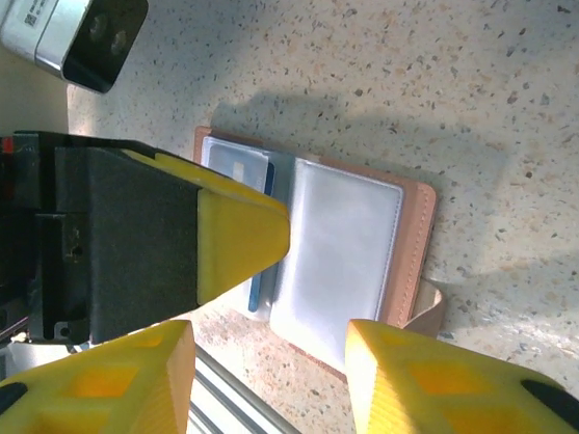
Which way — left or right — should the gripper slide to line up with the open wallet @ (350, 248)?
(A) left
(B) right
B

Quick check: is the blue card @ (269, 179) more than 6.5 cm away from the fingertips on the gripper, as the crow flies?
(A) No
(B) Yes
B

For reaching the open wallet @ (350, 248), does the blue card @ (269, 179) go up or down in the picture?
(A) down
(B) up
A

